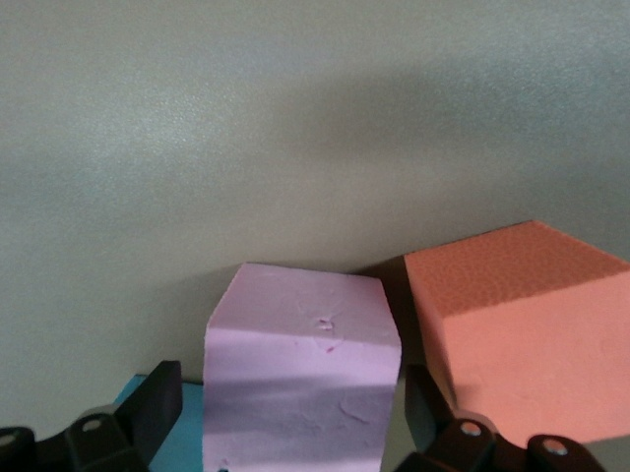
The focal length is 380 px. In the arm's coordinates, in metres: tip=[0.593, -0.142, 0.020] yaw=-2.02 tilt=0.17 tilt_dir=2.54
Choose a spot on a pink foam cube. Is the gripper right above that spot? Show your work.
Pink foam cube: pixel (300, 379)
Going straight down, the gripper lands at: (294, 384)
Gap right in the image: about 0.006 m
Gap up in the image: about 0.026 m
Image right, in the arm's axes = (cos(yaw), sin(yaw)) = (cos(-2.02), sin(-2.02)) = (-0.434, -0.901)
Image up, in the arm's axes = (-sin(yaw), cos(yaw)) = (0.901, -0.434)
Move = gap right * image right + gap up * image up = 0.006 * (-0.434, -0.901) + 0.026 * (0.901, -0.434) = (0.021, -0.017) m
New position = tip + move = (0.593, -0.142) + (0.021, -0.017) = (0.614, -0.159) m
Length of the move = sqrt(0.021^2 + (-0.017)^2) = 0.027 m
Lined up (within 0.02 m)? 0.027 >= 0.02, so no
